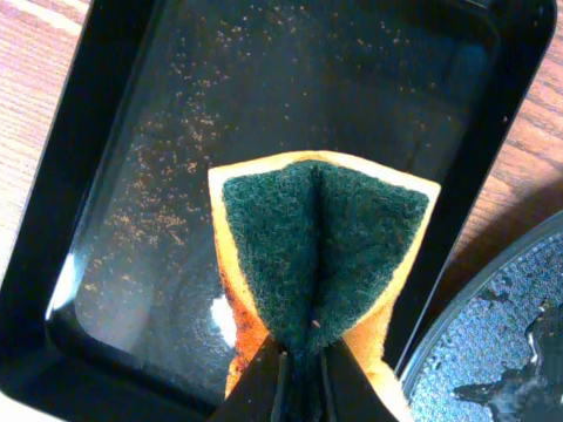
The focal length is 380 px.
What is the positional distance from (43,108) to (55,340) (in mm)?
132

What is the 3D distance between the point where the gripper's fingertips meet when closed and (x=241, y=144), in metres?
0.132

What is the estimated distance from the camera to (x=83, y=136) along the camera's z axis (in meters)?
0.194

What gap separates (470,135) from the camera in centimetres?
18.8

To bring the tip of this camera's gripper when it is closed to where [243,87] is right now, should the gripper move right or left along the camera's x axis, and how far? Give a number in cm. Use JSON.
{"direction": "left", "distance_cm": 2.4}

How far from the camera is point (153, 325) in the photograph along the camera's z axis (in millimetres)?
220

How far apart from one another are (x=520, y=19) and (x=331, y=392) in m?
0.192

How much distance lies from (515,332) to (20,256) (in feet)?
0.841

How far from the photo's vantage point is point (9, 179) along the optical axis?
224 mm

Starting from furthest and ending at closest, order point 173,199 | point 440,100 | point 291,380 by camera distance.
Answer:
1. point 173,199
2. point 440,100
3. point 291,380

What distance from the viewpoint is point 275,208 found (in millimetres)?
93

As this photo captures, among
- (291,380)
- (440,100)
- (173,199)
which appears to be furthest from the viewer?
(173,199)

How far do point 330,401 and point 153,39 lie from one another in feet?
0.662

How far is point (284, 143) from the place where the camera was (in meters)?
0.202

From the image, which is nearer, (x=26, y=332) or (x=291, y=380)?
(x=291, y=380)

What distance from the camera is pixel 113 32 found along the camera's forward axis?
0.184m

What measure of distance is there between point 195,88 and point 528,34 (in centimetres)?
16.3

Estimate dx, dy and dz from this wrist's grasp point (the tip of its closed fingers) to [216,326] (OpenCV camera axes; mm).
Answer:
(-41, 31, 121)

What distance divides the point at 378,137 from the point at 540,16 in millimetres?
86

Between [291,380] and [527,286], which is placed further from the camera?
[527,286]

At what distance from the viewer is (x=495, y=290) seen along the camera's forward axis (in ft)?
0.645

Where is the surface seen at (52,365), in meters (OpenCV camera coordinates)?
(-0.127, 0.086, 0.218)

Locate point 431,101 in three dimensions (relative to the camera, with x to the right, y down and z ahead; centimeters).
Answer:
(7.7, -5.7, 19.2)

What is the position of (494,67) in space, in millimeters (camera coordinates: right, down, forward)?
(108, -73, 186)

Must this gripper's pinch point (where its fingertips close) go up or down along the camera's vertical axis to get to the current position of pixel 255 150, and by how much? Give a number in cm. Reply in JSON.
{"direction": "up", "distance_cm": 6.6}

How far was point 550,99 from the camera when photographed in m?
0.188
